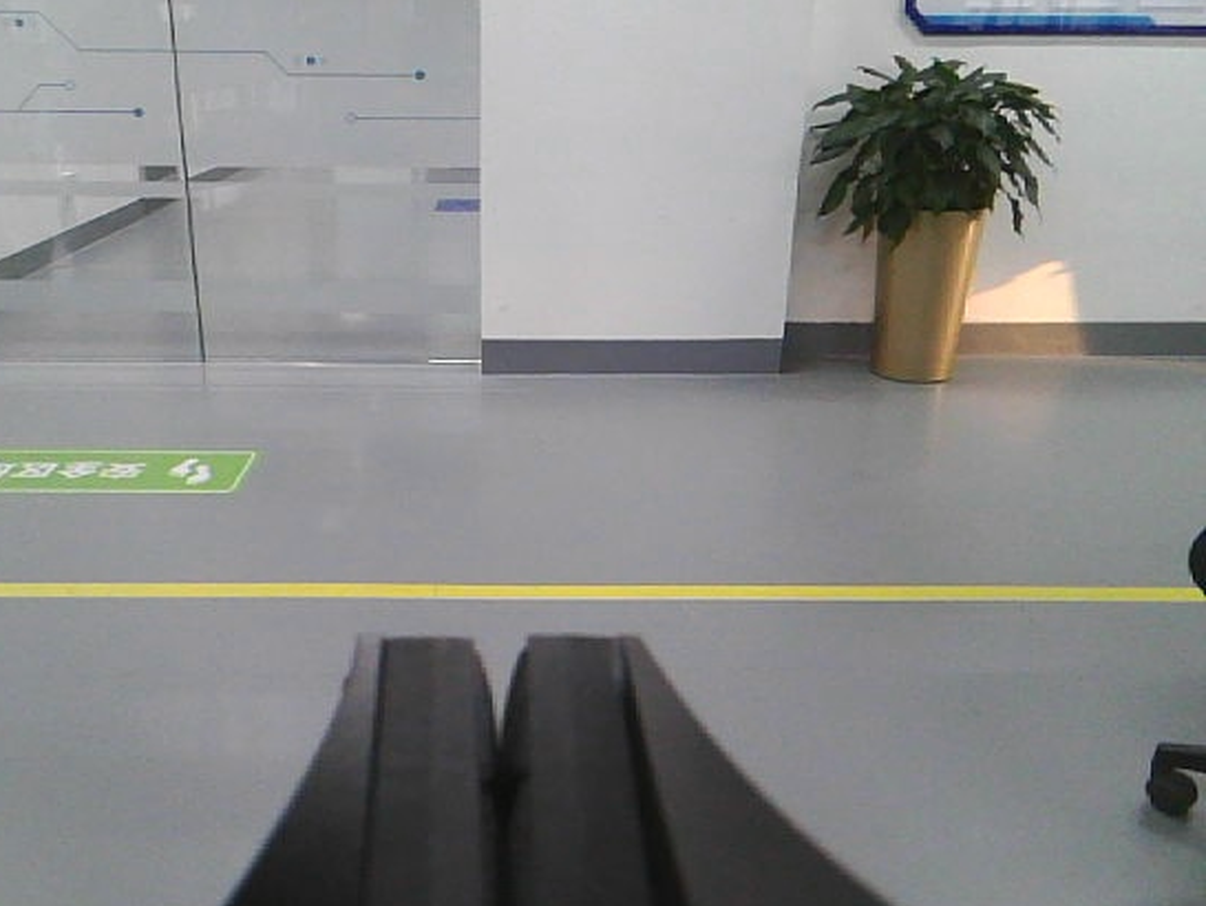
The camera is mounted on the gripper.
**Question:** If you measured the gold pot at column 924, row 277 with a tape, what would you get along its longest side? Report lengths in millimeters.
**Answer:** 510 millimeters

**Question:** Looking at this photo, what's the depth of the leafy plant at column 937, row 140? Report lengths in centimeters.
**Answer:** 297 centimeters

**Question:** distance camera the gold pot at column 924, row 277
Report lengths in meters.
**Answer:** 3.25 meters

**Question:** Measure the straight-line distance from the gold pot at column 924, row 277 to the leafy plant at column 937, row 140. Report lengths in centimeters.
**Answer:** 45 centimeters

